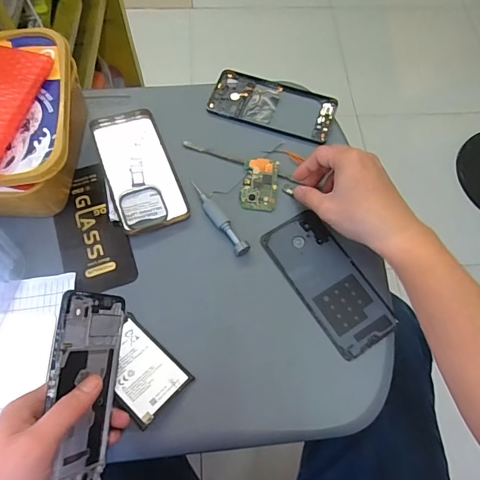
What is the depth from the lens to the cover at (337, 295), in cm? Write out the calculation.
Opposite edges: (285, 221), (375, 344)
True size across the line of sight ≈ 16.5 cm
Apparent size = √((375 − 285)² + (344 − 221)²) = 152 px
Focal length ≈ 400 px
Depth = focal length × true size / apparent size = 400 × 16.5 / 152 = 43.4 cm
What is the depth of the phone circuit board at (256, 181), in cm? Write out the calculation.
Opposite edges: (259, 158), (259, 211)
True size across the line of sight ≈ 6.4 cm
Apparent size = 211 − 158 = 53 px
Depth = focal length × true size / apparent size = 400 × 6.4 / 53 = 48.3 cm
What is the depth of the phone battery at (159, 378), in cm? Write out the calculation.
Opposite edges: (127, 312), (194, 379)
True size across the line of sight ≈ 9.0 cm
Apparent size = √((194 − 127)² + (379 − 312)²) = 95 px
Depth = focal length × true size / apparent size = 400 × 9.0 / 95 = 37.9 cm
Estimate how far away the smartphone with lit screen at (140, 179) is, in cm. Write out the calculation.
Opposite edges: (119, 114), (157, 228)
True size across the line of sight ≈ 14.5 cm
Apparent size = √((157 − 119)² + (228 − 114)²) = 120 px
Depth = focal length × true size / apparent size = 400 × 14.5 / 120 = 48.3 cm
